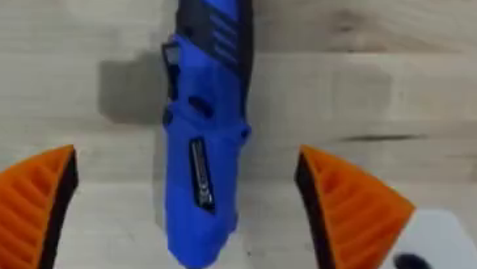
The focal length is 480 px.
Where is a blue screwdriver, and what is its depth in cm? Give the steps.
Position in the image: (207, 49)
Edges: (163, 117), (245, 117)
Span in pixels = 245 - 163 = 82 px
Actual span: about 5.1 cm
Distance from the camera = focal length * actual span / span in pixels = 480 * 5.1 / 82 = 29.9 cm
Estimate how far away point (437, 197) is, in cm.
35.1
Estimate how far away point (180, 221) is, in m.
0.311
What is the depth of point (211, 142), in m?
0.293
